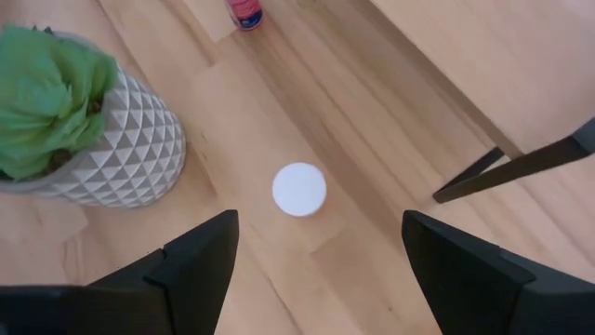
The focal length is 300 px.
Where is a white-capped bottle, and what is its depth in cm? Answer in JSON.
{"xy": [299, 189], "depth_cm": 25.0}
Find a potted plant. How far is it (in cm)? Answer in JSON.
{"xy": [79, 131], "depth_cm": 19.2}
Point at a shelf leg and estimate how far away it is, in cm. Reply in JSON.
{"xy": [516, 162], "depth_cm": 16.4}
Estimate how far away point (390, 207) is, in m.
0.30
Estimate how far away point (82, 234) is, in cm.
33.4
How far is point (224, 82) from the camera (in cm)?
35.7
